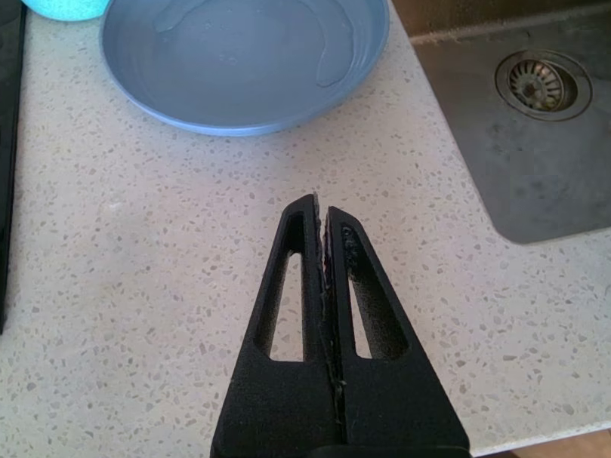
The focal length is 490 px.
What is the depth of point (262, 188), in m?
0.312
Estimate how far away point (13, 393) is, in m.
0.263
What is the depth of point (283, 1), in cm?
40.0
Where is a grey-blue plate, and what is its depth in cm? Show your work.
Pixel: (242, 38)
Opposite edges: (102, 46), (383, 46)
Apparent span = 383 - 102 = 281 px
Real span ≈ 20.1 cm
Distance from the camera = focal length * real span / apparent span = 490 * 20.1 / 281 = 35.0 cm
